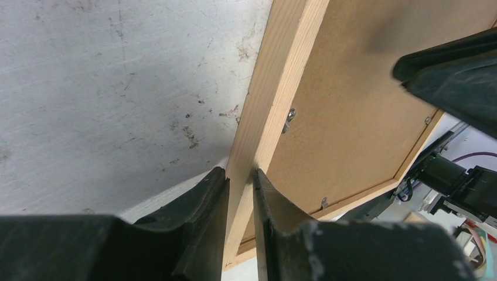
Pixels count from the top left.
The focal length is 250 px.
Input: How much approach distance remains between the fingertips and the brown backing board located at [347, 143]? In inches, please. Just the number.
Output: 2.5
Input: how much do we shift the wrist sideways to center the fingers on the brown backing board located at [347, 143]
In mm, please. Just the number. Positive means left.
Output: -95
